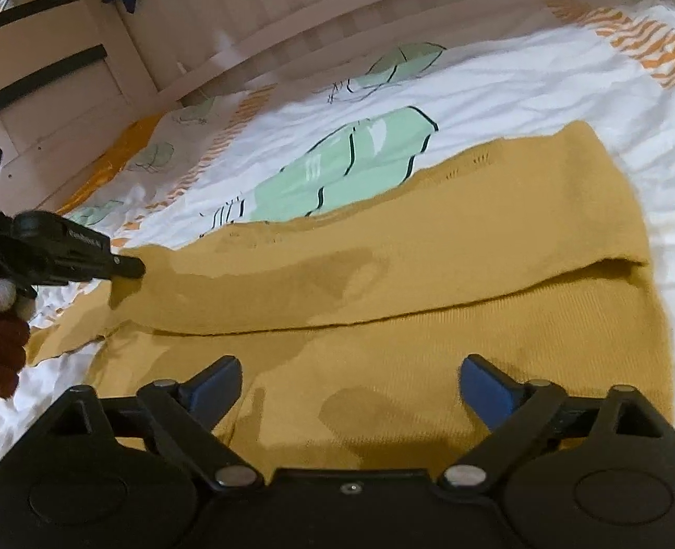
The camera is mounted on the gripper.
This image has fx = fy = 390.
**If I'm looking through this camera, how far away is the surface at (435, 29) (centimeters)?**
Around 83.2 centimeters

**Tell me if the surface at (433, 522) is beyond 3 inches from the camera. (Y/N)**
N

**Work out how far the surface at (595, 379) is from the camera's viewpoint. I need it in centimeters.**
Around 10.8 centimeters

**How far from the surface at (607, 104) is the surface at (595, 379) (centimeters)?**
Around 28.5 centimeters

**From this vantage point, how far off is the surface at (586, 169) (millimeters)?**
Around 179 millimeters

